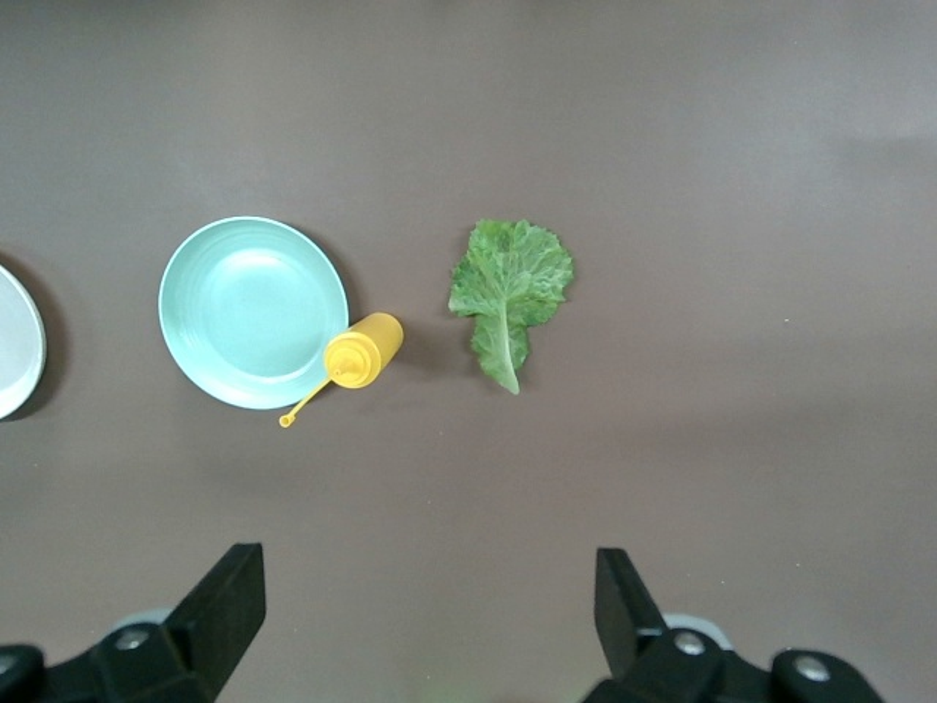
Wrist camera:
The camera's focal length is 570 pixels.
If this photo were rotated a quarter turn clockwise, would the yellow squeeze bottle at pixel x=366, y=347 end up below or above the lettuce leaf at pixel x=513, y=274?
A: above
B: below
A
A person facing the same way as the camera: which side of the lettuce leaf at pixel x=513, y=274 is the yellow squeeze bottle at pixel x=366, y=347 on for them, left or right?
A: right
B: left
B
